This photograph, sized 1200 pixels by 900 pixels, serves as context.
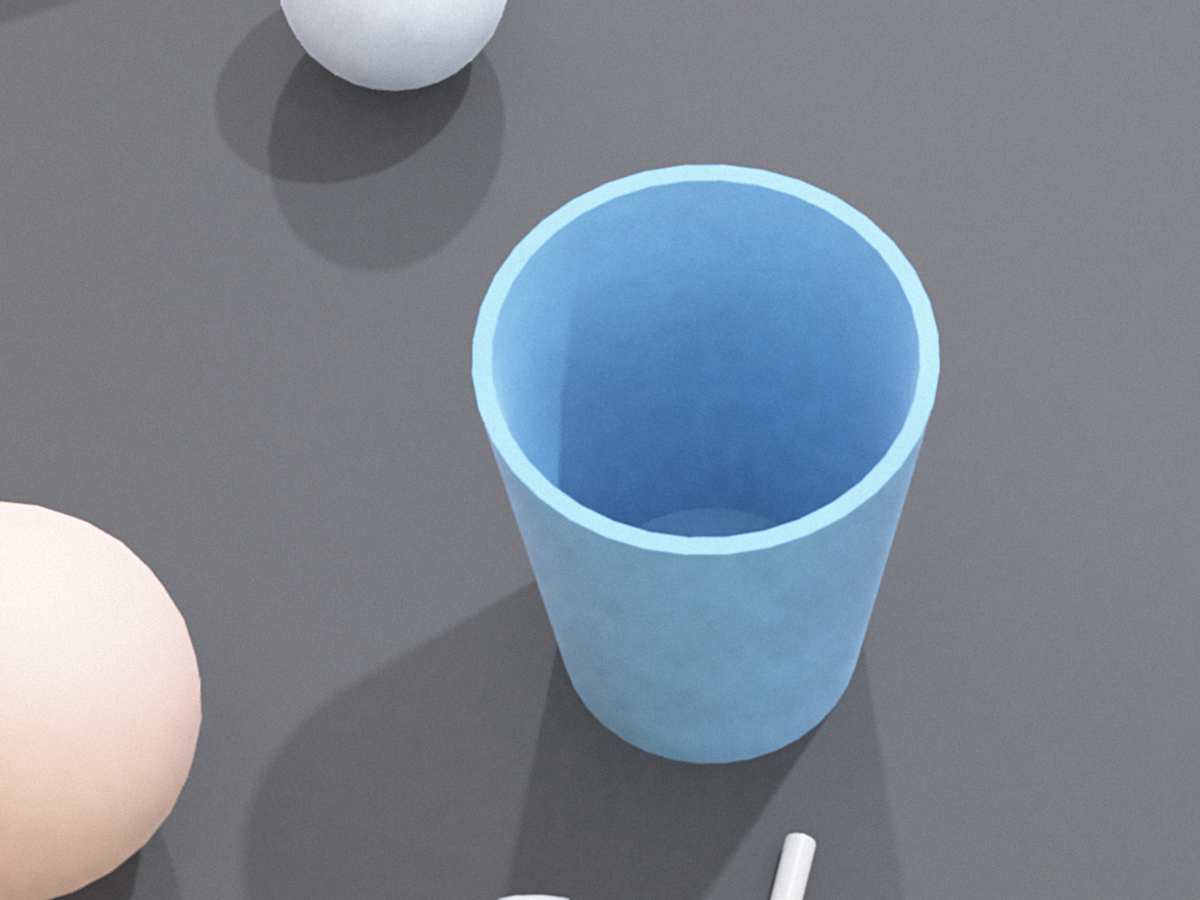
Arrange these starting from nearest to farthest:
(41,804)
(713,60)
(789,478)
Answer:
(41,804)
(789,478)
(713,60)

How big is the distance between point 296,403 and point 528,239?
10.2cm

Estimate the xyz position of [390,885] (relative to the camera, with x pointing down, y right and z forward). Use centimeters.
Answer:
(7.4, -3.5, 83.2)

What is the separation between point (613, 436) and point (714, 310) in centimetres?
3.2

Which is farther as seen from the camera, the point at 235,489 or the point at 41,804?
the point at 235,489

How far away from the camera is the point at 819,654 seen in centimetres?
81.5

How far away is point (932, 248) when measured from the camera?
2.950ft

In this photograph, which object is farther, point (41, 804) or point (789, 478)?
point (789, 478)

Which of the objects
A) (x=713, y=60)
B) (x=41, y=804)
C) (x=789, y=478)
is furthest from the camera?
(x=713, y=60)

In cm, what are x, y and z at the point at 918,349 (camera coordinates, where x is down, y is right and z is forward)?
(-1.6, 5.1, 78.4)

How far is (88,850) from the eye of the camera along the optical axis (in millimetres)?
797

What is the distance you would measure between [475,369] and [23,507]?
0.083 m

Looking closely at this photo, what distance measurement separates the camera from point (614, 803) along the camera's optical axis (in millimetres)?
839

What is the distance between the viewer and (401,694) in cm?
85.2

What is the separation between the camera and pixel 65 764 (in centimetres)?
78.6

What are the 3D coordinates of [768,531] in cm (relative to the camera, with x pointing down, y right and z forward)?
(1.3, 2.6, 76.5)

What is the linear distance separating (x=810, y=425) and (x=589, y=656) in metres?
0.057

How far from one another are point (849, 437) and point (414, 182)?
0.121 m

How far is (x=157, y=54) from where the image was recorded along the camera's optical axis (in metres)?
0.928

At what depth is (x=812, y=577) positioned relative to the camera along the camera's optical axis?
78.2 cm

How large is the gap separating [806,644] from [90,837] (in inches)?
4.76

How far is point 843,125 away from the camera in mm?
915

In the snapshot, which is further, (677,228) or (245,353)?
(245,353)
